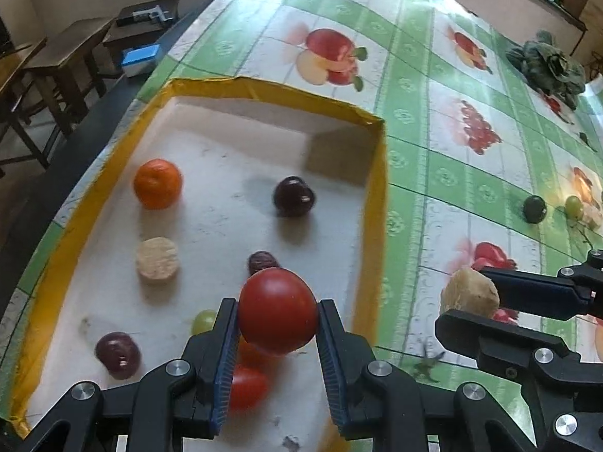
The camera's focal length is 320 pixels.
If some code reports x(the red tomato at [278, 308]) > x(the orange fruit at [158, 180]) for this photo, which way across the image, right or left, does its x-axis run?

right

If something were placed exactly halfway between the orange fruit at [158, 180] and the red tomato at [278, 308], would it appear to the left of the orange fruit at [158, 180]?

no

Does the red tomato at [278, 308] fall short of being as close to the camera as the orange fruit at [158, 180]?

no

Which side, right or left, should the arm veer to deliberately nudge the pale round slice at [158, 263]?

left

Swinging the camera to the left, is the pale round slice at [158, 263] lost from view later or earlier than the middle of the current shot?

later

